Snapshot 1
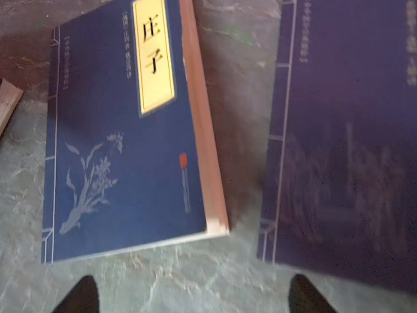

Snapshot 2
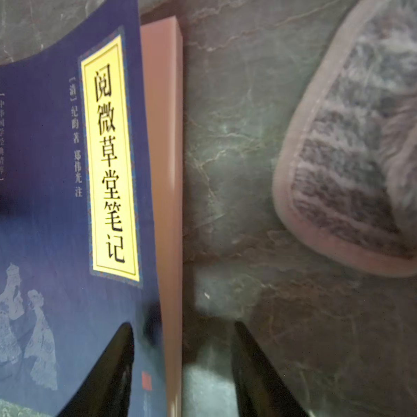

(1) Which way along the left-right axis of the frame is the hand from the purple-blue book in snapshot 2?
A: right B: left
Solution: A
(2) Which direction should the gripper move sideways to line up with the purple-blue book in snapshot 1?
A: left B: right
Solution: B
